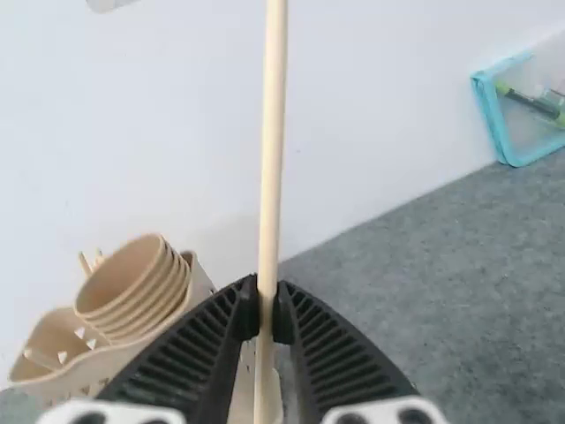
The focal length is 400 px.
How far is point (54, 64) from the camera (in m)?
0.376
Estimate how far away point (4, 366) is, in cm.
53.1
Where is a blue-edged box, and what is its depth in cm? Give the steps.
Location: (521, 106)
Endpoints: (516, 54), (550, 152)
Size in pixels = sqrt((550 - 516)^2 + (152 - 54)^2) = 104 px
Actual size ≈ 11.5 cm
Distance = focal length * actual size / size in pixels = 400 * 11.5 / 104 = 44.2 cm
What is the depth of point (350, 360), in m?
0.089
